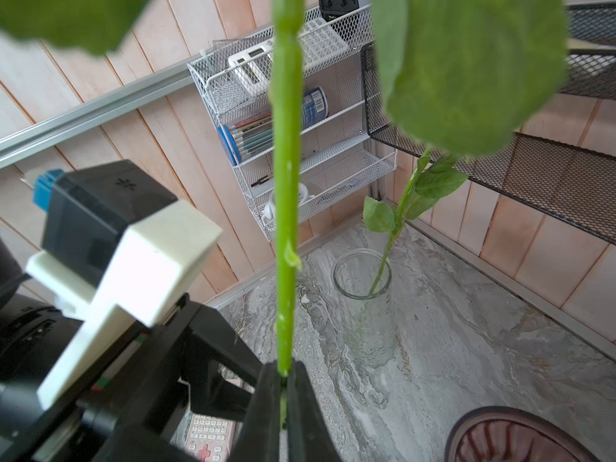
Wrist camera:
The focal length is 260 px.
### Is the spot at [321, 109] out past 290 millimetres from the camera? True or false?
True.

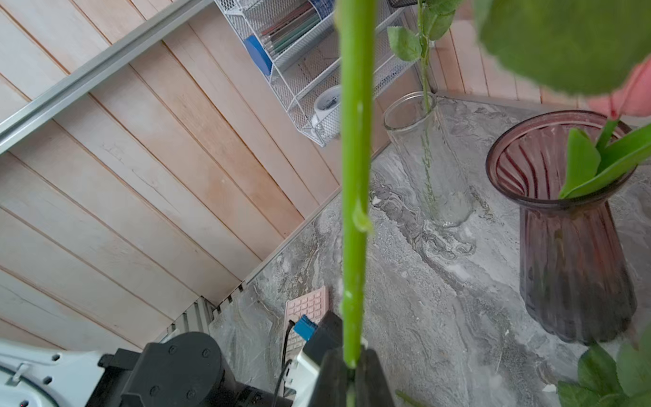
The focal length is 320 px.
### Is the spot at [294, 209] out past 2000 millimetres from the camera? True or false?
False.

